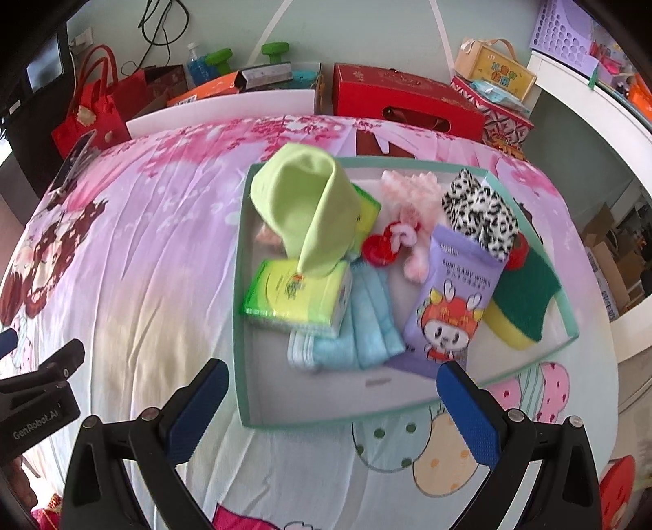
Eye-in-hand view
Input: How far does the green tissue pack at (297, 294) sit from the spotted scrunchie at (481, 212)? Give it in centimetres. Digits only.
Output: 13.1
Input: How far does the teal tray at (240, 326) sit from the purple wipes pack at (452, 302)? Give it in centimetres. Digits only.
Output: 14.0
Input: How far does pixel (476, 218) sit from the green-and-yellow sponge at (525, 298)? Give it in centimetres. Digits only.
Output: 8.6
